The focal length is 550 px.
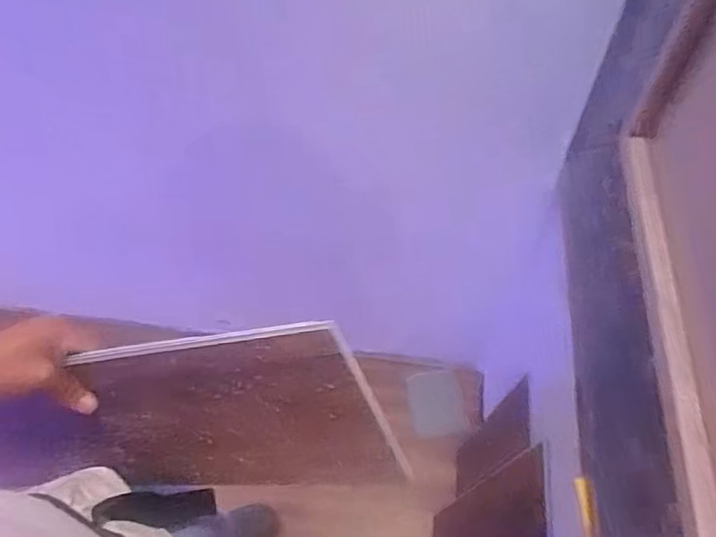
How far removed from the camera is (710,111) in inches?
22.51

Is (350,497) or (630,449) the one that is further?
(350,497)

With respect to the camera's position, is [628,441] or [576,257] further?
[576,257]

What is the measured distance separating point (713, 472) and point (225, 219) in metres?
1.112

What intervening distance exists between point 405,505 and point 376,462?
3.085 feet

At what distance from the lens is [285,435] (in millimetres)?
500

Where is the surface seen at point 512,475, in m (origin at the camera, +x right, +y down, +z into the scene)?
(0.303, 0.406, 1.065)

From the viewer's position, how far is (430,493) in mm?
1394

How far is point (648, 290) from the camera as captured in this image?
0.460 metres

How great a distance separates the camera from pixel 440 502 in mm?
1375

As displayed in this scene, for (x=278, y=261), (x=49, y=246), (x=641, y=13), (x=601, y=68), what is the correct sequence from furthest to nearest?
(x=49, y=246), (x=278, y=261), (x=601, y=68), (x=641, y=13)

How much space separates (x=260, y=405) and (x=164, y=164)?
2.849 ft

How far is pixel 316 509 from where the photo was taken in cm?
135.2

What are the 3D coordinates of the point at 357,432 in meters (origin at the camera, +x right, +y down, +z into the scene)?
(0.000, 0.140, 0.472)

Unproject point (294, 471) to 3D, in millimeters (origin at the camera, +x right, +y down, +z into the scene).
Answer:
(-60, 192, 526)

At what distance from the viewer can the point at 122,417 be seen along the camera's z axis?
0.562 m

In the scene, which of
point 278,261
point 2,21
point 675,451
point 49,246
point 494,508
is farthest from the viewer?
point 49,246

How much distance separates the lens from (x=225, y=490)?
4.438 ft

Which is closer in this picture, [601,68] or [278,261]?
[601,68]

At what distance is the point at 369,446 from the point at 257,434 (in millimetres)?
108

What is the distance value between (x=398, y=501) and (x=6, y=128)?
119.1 centimetres

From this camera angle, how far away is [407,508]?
132.5 centimetres
